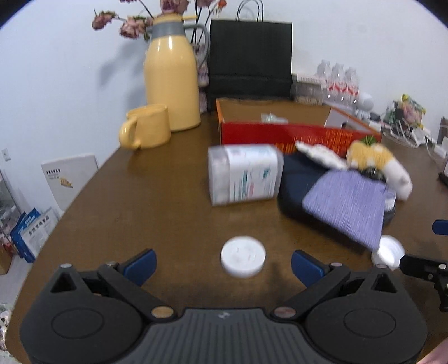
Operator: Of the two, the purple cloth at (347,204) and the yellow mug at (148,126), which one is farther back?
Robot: the yellow mug
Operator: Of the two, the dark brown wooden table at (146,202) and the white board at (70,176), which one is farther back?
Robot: the white board
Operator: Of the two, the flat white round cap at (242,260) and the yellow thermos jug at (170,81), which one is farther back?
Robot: the yellow thermos jug
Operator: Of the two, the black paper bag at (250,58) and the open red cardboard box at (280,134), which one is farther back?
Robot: the black paper bag
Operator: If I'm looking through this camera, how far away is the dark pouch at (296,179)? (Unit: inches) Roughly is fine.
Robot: roughly 10 inches
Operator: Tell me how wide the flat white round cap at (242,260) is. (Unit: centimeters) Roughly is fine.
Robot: roughly 4 centimeters
